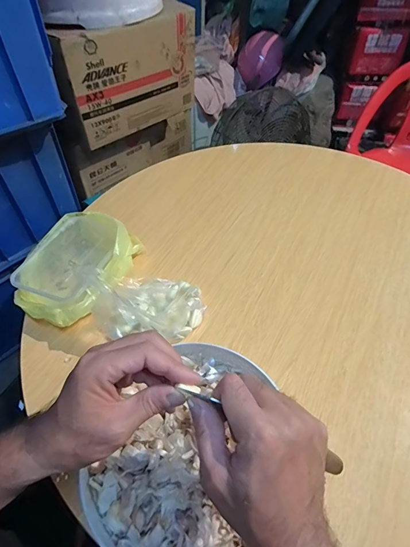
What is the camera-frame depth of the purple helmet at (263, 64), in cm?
136.3
